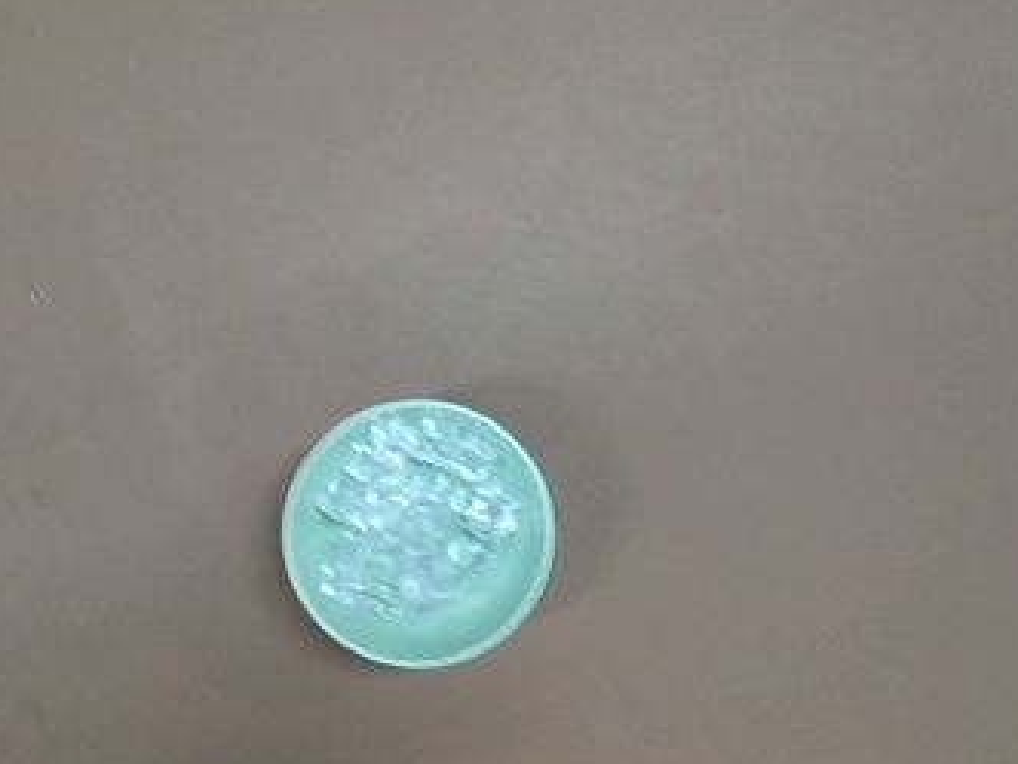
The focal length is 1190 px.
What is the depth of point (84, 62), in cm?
61.4
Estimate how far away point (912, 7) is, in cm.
66.5
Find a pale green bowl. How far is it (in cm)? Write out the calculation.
Location: (305, 559)
Opposite edges: (283, 533), (553, 533)
Size in the image = 553 - 283 = 270 px
True size ≈ 13.6 cm
Distance from the camera = focal length · true size / size in the image = 1190 · 13.6 / 270 = 59.9 cm
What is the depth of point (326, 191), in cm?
63.1
